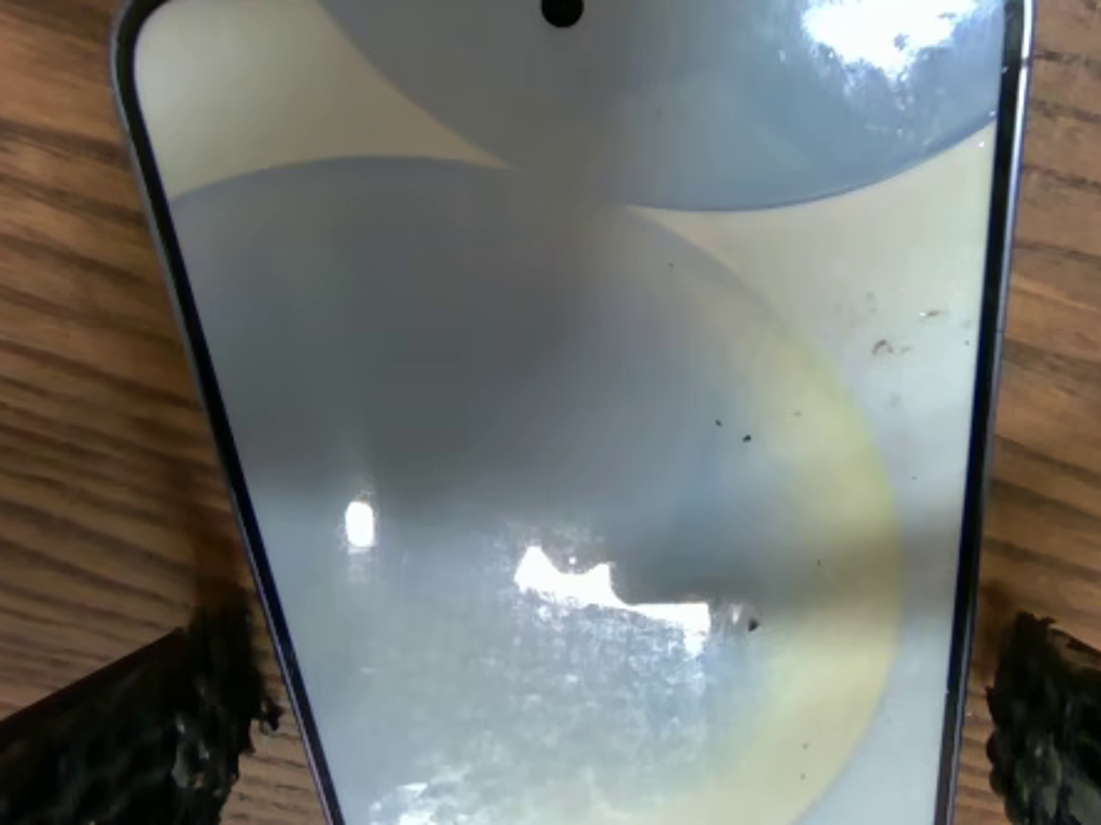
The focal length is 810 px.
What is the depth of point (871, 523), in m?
0.086
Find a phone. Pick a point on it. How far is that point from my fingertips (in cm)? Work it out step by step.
Where the fingertips would meet: pixel (620, 666), depth ≈ 9.5 cm
Phone: pixel (580, 182), depth ≈ 7.3 cm
Ahead = object depth − fingertip depth = 7.3 − 9.5 = -2.2 cm
Right of the fingertips ≈ -0.3 cm
Down from the fingertips ≈ -5.1 cm
Distance = √(ahead² + right² + down²) = √((-2.2)² + (-0.3)² + (-5.1)²) = 5.6 cm
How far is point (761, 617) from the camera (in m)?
0.090
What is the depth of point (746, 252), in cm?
7.5
